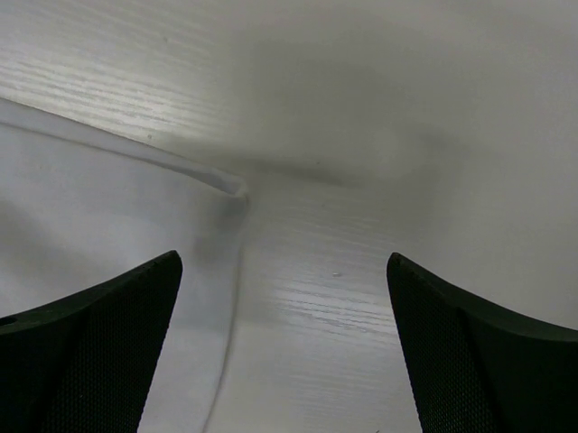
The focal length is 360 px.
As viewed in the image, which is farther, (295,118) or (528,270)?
(528,270)

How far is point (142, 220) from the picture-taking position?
0.554ft

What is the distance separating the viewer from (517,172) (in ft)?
0.629

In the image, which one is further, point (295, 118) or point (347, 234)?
point (347, 234)

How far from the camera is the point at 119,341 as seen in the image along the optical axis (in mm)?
98

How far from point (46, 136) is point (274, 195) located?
103mm

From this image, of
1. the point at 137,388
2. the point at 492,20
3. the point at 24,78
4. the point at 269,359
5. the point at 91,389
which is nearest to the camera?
the point at 91,389

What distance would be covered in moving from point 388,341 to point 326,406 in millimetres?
58

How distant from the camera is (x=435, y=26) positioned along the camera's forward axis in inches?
6.40

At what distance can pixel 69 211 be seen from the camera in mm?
163

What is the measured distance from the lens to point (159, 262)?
0.422ft

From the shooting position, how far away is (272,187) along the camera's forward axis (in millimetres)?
174

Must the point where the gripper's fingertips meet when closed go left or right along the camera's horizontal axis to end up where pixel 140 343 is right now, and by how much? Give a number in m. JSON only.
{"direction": "left", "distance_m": 0.044}

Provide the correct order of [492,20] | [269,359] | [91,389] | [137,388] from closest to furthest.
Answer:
1. [91,389]
2. [137,388]
3. [492,20]
4. [269,359]

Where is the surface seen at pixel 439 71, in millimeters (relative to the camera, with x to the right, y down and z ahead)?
(68, -68, 169)

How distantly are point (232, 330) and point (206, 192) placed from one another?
79 mm

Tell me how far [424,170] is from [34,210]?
0.617 ft

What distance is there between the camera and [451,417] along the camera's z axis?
0.087m

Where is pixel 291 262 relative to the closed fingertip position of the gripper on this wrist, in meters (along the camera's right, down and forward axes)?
(0.003, 0.007, 0.038)

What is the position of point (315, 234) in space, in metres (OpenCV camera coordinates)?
(0.010, 0.011, 0.185)

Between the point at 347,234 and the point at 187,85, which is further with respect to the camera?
the point at 347,234

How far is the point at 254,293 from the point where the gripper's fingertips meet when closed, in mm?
50

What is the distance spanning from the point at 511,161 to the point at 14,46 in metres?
0.237

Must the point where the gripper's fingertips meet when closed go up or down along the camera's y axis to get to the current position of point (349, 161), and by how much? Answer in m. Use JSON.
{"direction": "up", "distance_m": 0.045}

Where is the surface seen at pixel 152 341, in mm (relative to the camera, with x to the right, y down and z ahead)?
(-49, 43, 120)

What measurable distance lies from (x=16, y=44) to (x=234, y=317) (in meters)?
0.155

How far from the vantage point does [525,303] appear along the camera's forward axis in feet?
0.723
